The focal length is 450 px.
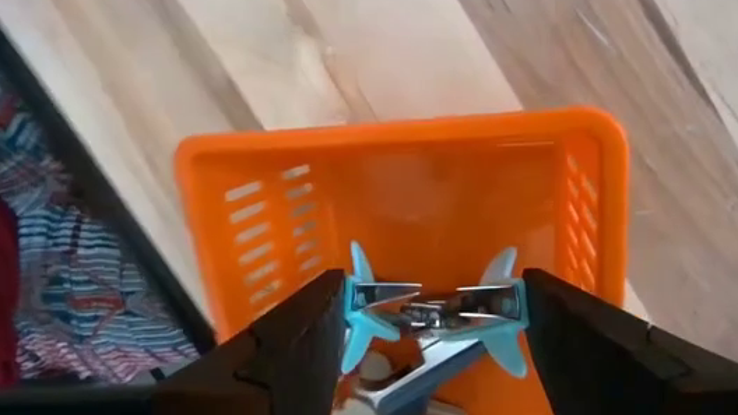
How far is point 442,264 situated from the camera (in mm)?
168

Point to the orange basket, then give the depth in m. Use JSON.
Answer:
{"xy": [235, 208], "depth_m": 0.133}

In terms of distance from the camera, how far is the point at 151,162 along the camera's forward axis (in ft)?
0.701

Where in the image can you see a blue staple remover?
(433, 306)

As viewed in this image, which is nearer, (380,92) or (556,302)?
(556,302)

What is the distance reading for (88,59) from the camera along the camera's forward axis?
0.687 ft

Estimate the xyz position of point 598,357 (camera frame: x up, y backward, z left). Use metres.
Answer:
(-0.024, -0.070, -0.037)

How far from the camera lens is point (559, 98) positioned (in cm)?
13.4

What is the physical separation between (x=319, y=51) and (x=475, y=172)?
0.070 meters

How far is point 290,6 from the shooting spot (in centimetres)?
16.1

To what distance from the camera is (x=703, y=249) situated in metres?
0.130

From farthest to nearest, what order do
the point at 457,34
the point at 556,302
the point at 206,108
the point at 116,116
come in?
1. the point at 116,116
2. the point at 206,108
3. the point at 457,34
4. the point at 556,302

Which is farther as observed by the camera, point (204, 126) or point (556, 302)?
point (204, 126)

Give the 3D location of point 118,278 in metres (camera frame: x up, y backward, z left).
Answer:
(-0.080, -0.527, 0.281)

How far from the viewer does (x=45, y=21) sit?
0.699 ft

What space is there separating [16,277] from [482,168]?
614 millimetres

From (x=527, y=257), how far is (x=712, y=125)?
0.220 ft

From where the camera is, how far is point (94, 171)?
0.749ft

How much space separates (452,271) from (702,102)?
9.4 cm
